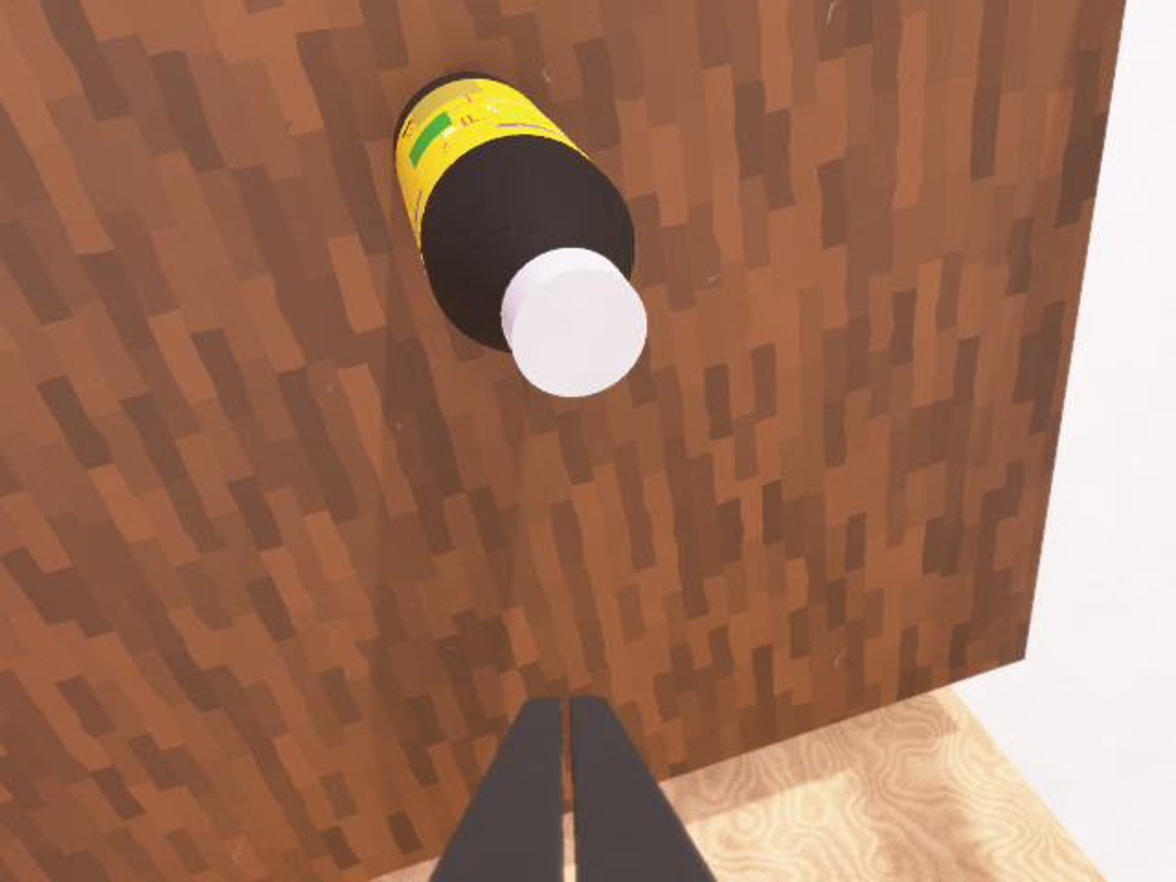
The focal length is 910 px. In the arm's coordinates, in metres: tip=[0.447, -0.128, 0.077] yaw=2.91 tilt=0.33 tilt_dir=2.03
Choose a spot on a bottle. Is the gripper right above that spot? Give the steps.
Bottle: pixel (520, 234)
Where the gripper would land: (428, 267)
Error right in the picture ≈ 0.019 m
Error up in the picture ≈ 0.015 m
Picture right, in the arm's axes = (cos(yaw), sin(yaw)) = (cos(2.91), sin(2.91)) = (-0.973, 0.230)
Picture up, in the arm's axes = (-sin(yaw), cos(yaw)) = (-0.230, -0.973)
Move = error right · picture right + error up · picture up = 0.019 · (-0.973, 0.230) + 0.015 · (-0.230, -0.973) = (-0.022, -0.010) m
New position = tip + move = (0.447, -0.128) + (-0.022, -0.010) = (0.425, -0.138) m
Distance to move = √((-0.022)² + (-0.010)²) = 0.024 m
Lined up (within 0.02 m)? 0.024 ≥ 0.02, so no
